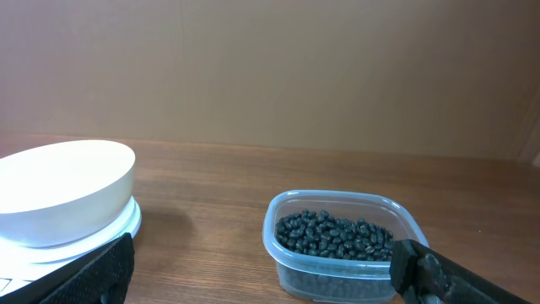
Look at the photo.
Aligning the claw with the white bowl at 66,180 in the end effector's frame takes 28.6 cm left and 12.5 cm down.
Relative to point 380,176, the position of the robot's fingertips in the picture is lower.
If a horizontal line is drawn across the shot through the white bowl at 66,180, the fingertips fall below it.
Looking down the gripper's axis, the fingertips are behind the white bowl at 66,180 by 25.8 cm.
